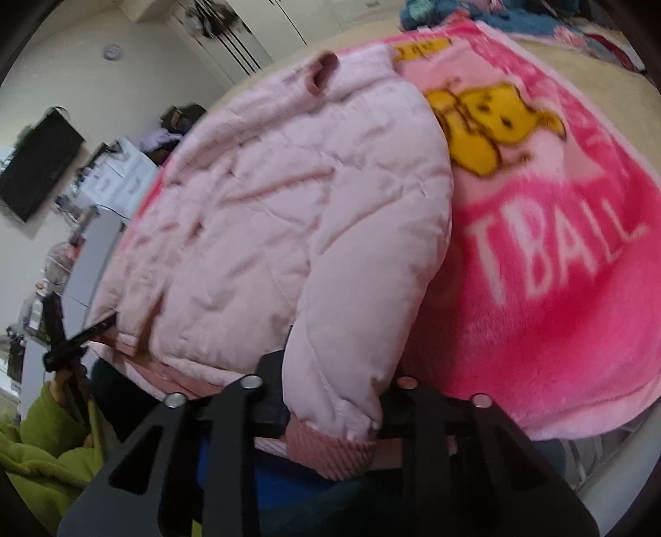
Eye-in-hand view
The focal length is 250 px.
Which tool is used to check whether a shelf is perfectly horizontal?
A spirit level

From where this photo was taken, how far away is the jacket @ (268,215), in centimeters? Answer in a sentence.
The jacket @ (268,215) sits about 19.3 cm away.

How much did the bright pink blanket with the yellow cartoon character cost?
Can't tell from the photo.

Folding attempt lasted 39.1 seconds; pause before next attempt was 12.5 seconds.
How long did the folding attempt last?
39.1 seconds

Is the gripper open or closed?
The gripper is open, with its jaws apart.

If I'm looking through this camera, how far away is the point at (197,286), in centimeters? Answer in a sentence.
The depth is 18.4 cm.

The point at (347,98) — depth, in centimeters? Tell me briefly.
Depth: 27.8 cm.

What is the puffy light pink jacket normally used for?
It is worn to keep a person warm in cold weather.

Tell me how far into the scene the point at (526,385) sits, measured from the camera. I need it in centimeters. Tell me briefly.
Somewhere near 7.7 cm.

